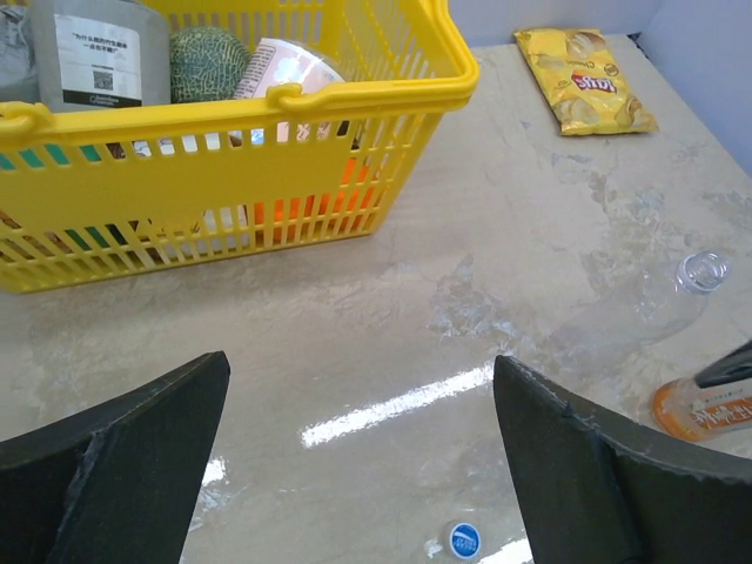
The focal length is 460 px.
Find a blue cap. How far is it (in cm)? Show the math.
Pixel: (463, 535)
Endpoints: (449, 541), (479, 541)
Size in the image = 479 − 449 = 30 px
Physical size ≈ 2.8 cm
Depth = focal length × physical size ÷ size in the image = 460 × 2.8 ÷ 30 = 42.9 cm
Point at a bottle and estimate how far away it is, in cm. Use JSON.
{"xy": [659, 302], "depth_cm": 40.2}
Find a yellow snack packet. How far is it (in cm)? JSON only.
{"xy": [583, 85], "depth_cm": 71.5}
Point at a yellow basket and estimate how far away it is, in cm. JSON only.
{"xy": [87, 216], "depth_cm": 35.7}
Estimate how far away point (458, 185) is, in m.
0.609
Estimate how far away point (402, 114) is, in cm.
33.8
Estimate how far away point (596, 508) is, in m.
0.078
